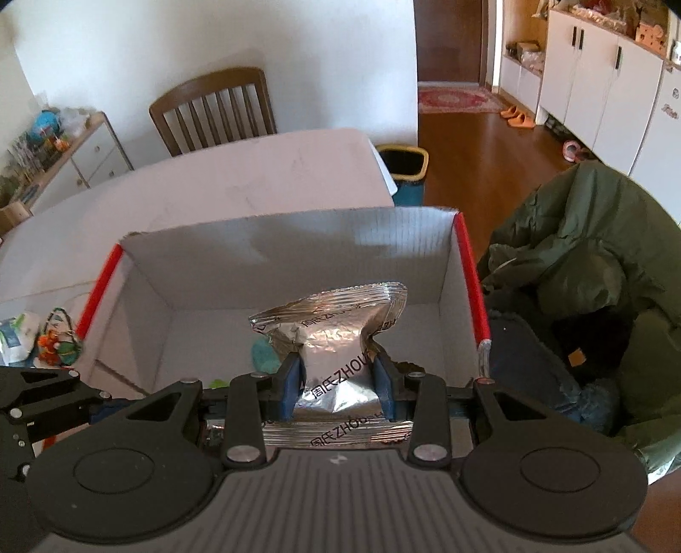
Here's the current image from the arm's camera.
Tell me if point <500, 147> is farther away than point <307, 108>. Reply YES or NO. YES
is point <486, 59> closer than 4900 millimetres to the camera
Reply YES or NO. YES
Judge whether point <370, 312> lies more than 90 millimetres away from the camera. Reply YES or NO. YES
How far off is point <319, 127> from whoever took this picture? 1174 millimetres
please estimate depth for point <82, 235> 444 millimetres
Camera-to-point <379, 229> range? 212 millimetres
